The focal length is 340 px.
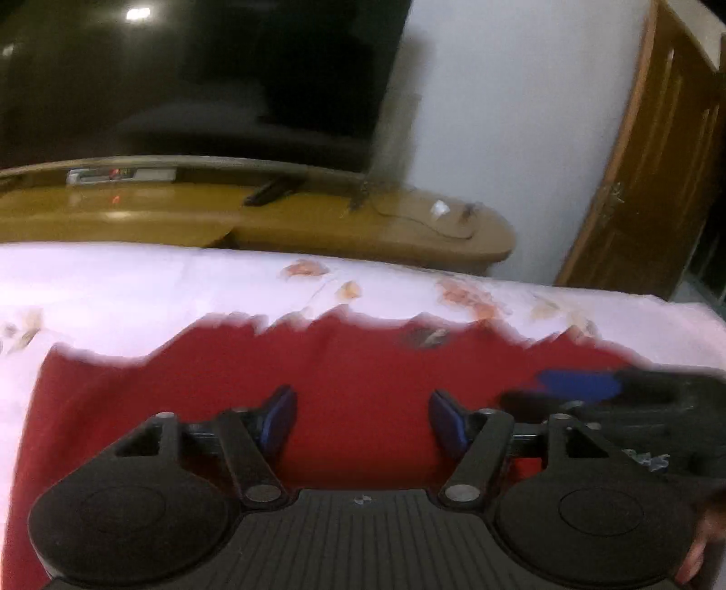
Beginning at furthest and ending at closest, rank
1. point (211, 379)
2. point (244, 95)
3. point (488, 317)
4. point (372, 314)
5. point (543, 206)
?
point (543, 206) → point (244, 95) → point (488, 317) → point (372, 314) → point (211, 379)

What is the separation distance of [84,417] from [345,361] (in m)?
0.135

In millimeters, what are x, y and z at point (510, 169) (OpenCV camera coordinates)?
(507, -504, 1027)

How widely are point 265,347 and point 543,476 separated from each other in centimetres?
14.9

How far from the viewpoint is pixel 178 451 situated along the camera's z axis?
70 mm

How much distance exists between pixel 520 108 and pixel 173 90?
1.013 m

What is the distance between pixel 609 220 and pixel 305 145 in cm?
120.3

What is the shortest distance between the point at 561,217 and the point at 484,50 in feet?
2.433

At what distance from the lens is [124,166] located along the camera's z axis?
1.717 ft

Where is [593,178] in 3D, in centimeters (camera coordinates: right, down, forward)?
(95.7, -57.3, 110.3)

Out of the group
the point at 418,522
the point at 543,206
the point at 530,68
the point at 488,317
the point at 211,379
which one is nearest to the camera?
the point at 418,522

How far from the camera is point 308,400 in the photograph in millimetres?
146

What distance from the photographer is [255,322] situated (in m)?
0.197

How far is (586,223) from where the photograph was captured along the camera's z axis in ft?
3.706

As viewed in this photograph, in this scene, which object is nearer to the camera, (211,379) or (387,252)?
(211,379)

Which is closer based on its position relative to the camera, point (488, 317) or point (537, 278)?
point (488, 317)

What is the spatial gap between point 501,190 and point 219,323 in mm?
1137

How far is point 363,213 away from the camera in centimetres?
67.8

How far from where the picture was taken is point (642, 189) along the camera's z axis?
100.7cm

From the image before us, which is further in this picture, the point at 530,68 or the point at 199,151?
the point at 530,68

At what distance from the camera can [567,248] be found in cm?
129.2

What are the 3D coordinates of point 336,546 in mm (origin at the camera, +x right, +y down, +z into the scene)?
(-5, 39, 48)

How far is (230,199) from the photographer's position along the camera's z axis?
58.1cm
